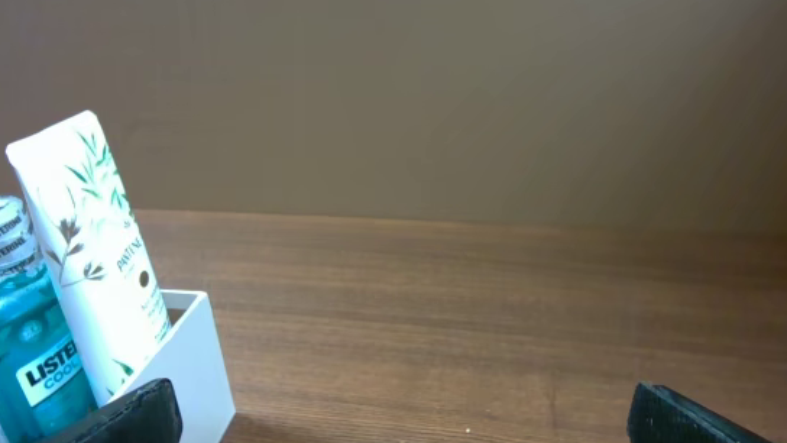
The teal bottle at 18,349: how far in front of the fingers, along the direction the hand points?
approximately 4.3 in

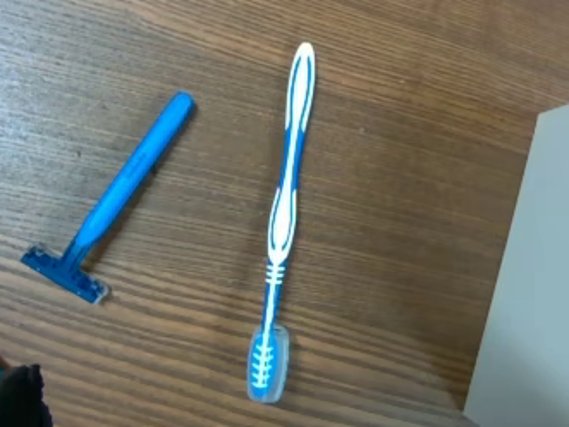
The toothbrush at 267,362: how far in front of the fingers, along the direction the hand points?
approximately 5.5 in

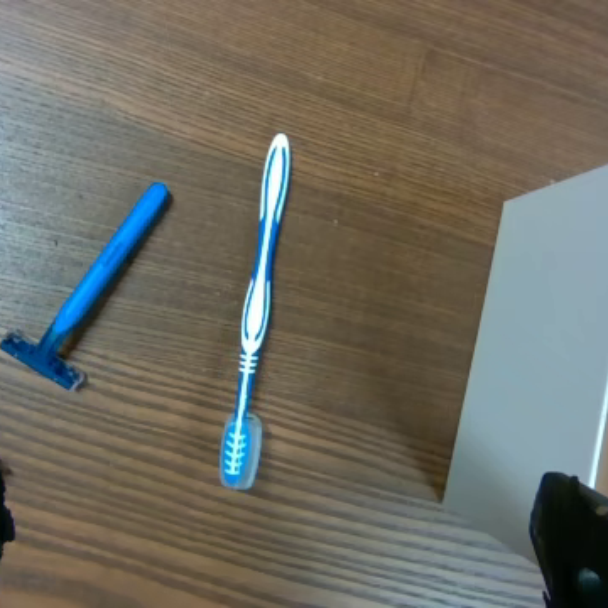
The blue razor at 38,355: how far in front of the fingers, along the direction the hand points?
approximately 6.1 in

